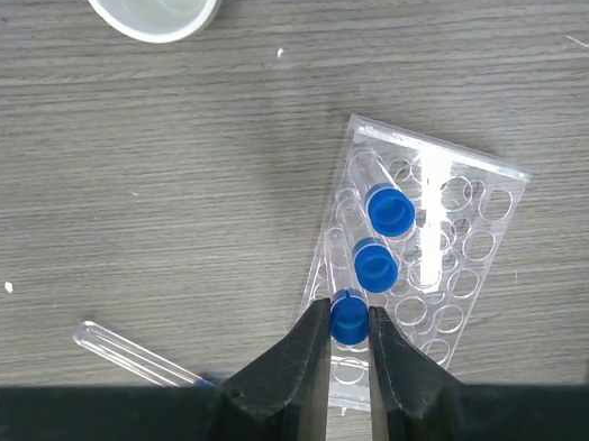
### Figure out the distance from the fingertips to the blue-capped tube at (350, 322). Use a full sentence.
Right now, the blue-capped tube at (350, 322) is 16 millimetres from the gripper tips.

